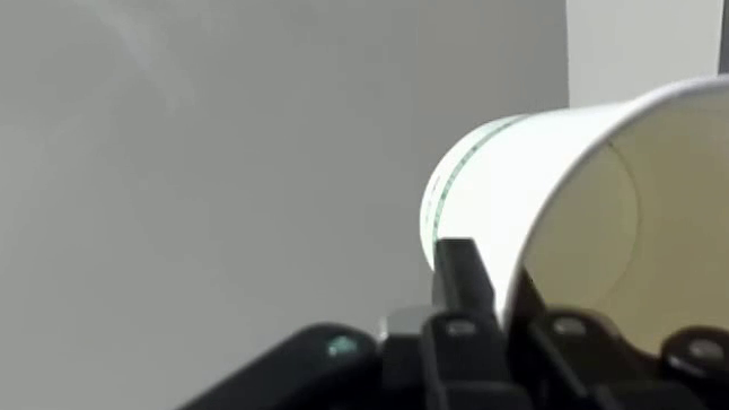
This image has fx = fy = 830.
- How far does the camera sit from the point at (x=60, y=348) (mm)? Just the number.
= 838
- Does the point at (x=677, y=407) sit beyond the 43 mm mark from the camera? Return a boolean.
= True
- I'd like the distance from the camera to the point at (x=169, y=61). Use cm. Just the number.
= 73.9
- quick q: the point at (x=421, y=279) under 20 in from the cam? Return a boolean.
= False
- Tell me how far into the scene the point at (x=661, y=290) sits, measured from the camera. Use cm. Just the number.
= 22.5
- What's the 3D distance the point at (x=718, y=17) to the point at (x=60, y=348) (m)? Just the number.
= 0.785
